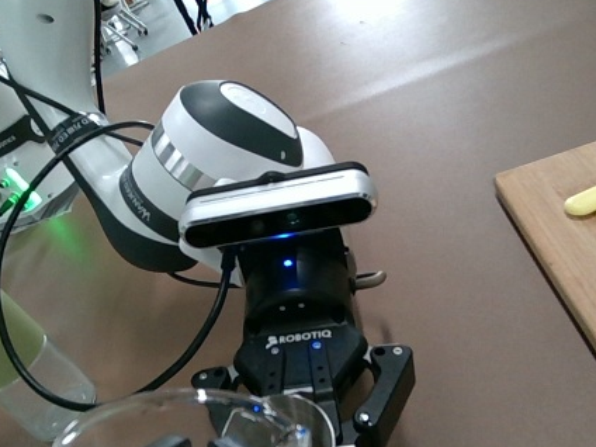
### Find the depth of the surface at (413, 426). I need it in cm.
Somewhere near 36.7 centimeters.

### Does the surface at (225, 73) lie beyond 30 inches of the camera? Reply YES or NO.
YES

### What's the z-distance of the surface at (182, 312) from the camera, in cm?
Roughly 55.6 centimeters from the viewpoint.

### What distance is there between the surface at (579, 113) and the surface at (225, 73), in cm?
Close to 72.2 centimeters.

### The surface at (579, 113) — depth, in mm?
Depth: 571 millimeters.

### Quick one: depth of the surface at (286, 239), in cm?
I'd say 31.8 centimeters.

